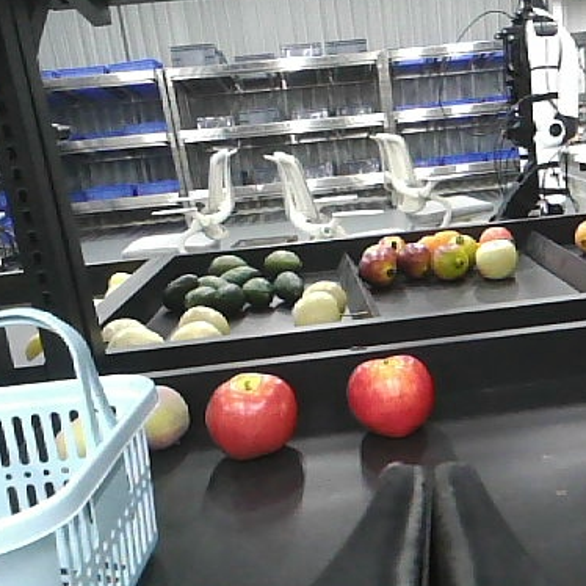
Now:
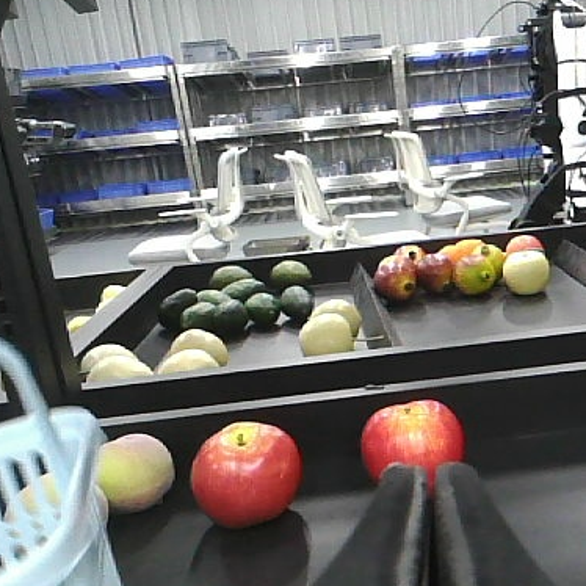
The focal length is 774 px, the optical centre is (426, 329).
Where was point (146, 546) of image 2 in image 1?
[170, 472]
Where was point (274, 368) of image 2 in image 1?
[272, 336]
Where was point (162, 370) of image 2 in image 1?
[173, 338]
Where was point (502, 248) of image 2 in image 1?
[475, 238]
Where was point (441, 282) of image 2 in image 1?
[419, 269]
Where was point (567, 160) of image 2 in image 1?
[541, 160]
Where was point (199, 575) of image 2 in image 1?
[215, 492]
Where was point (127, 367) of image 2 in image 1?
[143, 336]
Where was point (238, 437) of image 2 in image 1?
[245, 384]
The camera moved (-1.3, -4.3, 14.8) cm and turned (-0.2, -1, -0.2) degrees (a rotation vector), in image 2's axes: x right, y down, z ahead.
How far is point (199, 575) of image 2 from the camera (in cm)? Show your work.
Match in image 1: (215, 492)
Lens distortion: small
Without the rotation = (215, 492) rotated by (0.2, 1, 0.2) degrees = (229, 488)
Disparity in y = 488 − 575 = -87 px
Pixels from centre = 488 − 329 = 159 px
Depth = (focal length × move down − pixels from centre × move ahead) ÷ disparity = (774 × (-4.3) − 159 × 14.8) ÷ (-87) = (-3328.2 − 2353.2) ÷ (-87) = -5681.4 ÷ (-87) = 65.3 cm
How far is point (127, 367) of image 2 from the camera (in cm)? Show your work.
Match in image 1: (143, 336)
Lens distortion: small
Without the rotation = (143, 336) rotated by (0.2, 1, 0.2) degrees = (158, 332)
Disparity in y = 332 − 367 = -35 px
Pixels from centre = 332 − 329 = 3 px
Depth = (focal length × move down − pixels from centre × move ahead) ÷ disparity = (774 × (-4.3) − 3 × 14.8) ÷ (-35) = (-3328.2 − 44.4) ÷ (-35) = -3372.6 ÷ (-35) = 96.4 cm
